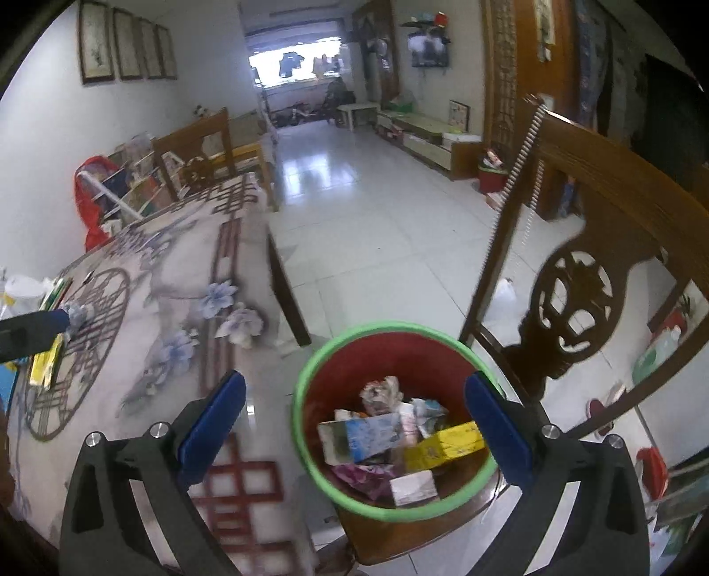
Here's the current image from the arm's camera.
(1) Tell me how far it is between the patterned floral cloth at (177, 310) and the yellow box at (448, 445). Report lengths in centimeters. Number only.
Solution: 38.0
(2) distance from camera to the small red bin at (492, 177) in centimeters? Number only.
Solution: 180.0
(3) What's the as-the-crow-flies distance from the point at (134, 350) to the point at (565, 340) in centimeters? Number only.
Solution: 63.3
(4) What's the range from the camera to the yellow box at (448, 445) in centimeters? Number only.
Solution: 25.5
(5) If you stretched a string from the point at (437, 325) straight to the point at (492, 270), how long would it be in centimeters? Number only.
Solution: 73.0
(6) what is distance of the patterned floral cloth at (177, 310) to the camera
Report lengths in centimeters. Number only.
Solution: 31.7
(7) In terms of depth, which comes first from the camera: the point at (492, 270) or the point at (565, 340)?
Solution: point at (565, 340)
